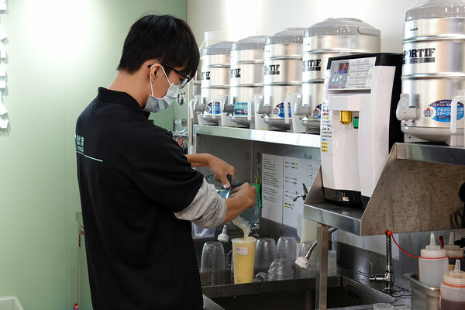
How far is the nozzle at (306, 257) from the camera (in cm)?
252.0
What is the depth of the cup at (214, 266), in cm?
252.0
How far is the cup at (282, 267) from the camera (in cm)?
263.0
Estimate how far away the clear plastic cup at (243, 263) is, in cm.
255.0
